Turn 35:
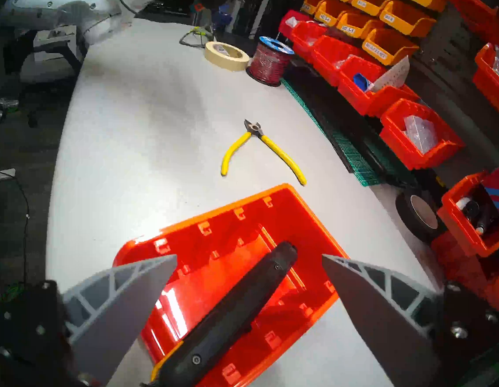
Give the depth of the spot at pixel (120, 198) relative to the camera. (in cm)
21.6 cm
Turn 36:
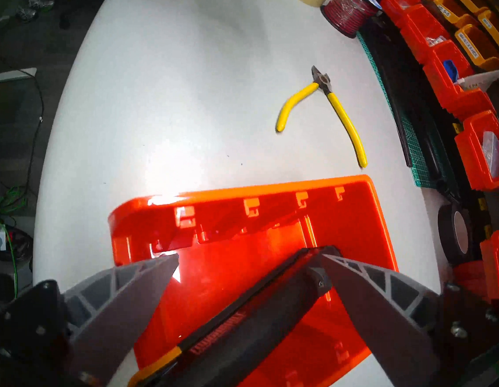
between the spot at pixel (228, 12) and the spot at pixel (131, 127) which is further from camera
the spot at pixel (228, 12)
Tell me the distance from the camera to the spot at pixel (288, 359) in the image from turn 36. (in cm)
10.9 cm
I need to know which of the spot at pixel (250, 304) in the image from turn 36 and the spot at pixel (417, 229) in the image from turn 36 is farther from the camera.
the spot at pixel (417, 229) in the image from turn 36
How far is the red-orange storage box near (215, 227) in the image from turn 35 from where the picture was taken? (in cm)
17.0 cm
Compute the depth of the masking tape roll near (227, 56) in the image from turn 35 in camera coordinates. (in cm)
48.8 cm
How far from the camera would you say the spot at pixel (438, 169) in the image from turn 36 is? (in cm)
35.0 cm
